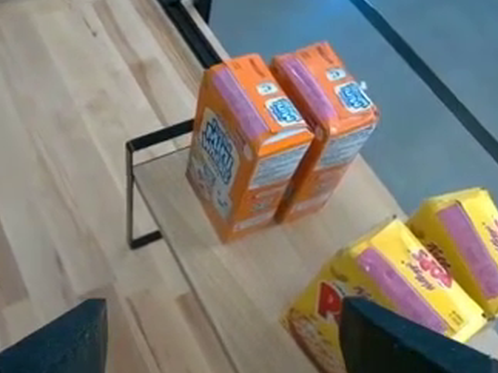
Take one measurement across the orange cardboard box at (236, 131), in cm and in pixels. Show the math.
Real span: about 10.6 cm
Edges: (205, 75), (277, 206)
Apparent span = sqrt((277 - 205)^2 + (206 - 75)^2) = 149 px
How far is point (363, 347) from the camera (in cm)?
9.4
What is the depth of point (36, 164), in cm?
59.1
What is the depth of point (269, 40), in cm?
200.4
